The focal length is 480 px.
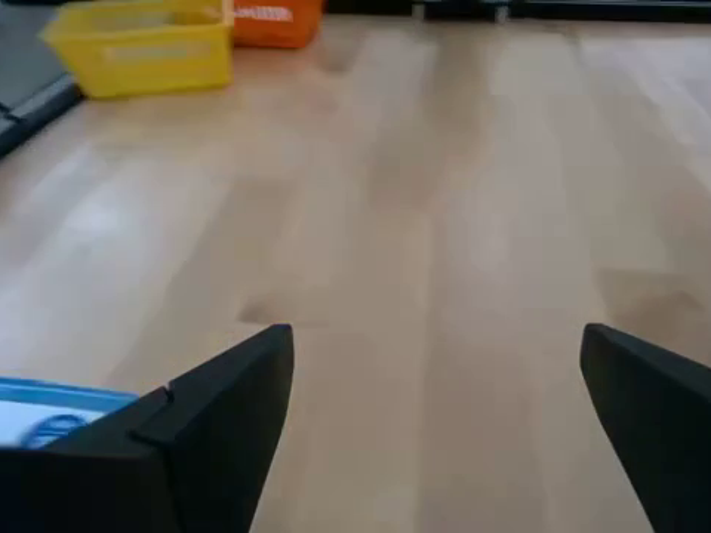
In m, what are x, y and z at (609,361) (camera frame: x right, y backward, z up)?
(0.050, -0.091, -0.019)

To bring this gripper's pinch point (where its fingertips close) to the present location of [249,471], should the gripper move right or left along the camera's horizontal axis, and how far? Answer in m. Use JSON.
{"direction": "left", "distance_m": 0.038}

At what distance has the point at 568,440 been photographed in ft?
0.613

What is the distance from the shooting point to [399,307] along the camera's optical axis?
0.810ft

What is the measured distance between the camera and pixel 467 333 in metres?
0.230

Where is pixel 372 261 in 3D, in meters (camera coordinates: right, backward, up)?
(0.010, -0.273, 0.003)

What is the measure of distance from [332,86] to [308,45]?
122 mm

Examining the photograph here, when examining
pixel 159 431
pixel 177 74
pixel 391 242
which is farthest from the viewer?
pixel 177 74

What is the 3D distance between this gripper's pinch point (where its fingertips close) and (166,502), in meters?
0.065

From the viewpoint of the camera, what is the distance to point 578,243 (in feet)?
0.897

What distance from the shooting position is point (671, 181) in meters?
0.313

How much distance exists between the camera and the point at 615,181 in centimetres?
31.7

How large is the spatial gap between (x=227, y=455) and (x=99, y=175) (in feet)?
1.115

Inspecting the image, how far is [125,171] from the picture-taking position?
362 millimetres

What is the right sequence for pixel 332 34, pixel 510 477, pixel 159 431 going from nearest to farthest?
pixel 159 431
pixel 510 477
pixel 332 34

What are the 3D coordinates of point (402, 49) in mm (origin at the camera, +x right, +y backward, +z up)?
(53, -527, 240)

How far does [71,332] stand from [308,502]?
5.95 inches

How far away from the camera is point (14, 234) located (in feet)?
1.026

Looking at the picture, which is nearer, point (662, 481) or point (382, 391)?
point (662, 481)

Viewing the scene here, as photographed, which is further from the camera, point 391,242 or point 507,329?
point 391,242

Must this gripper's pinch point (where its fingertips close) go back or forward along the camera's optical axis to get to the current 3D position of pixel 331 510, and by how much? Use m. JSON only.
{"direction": "forward", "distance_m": 0.068}

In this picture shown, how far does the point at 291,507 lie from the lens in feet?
0.585

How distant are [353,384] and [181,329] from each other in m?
0.092

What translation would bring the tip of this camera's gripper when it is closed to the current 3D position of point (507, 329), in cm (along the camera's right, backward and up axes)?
(5.4, -12.3, -1.3)

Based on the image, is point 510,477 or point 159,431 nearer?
point 159,431

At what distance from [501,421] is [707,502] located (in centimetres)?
13.3

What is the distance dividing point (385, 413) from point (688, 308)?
165mm
